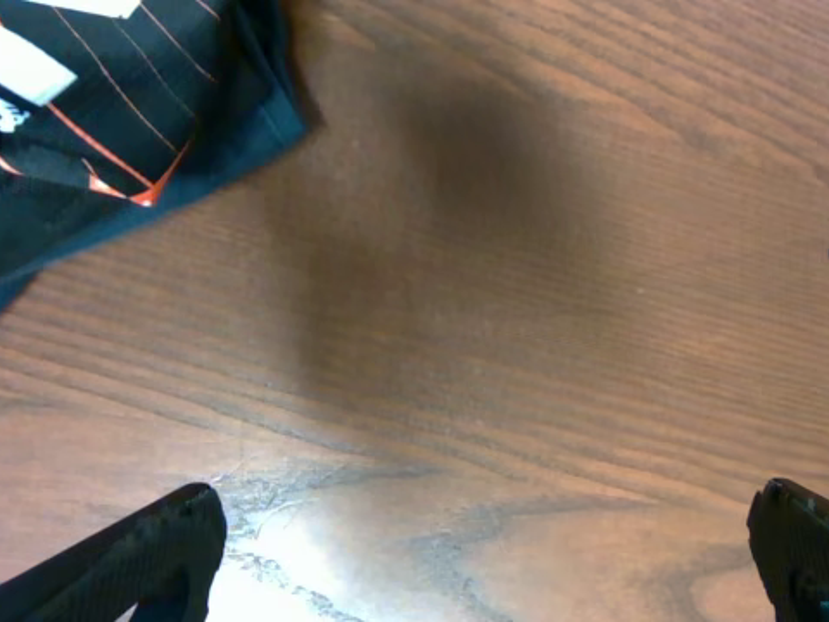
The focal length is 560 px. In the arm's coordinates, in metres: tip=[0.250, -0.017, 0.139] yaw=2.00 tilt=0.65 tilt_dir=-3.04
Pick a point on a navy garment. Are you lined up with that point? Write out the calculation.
Navy garment: at (14, 222)
Where the gripper would land, going straight down: (401, 443)
Offset right in the picture ≈ -0.120 m
Offset up in the picture ≈ 0.068 m
Picture right, in the arm's axes = (cos(yaw), sin(yaw)) = (cos(2.00), sin(2.00)) = (-0.416, 0.909)
Picture up, in the arm's axes = (-sin(yaw), cos(yaw)) = (-0.909, -0.416)
Move = offset right · picture right + offset up · picture up = -0.120 · (-0.416, 0.909) + 0.068 · (-0.909, -0.416) = (-0.012, -0.137) m
New position = tip + move = (0.250, -0.017) + (-0.012, -0.137) = (0.238, -0.154) m
Distance to move = √((-0.012)² + (-0.137)²) = 0.138 m
Lined up (within 0.02 m)? 0.138 ≥ 0.02, so no
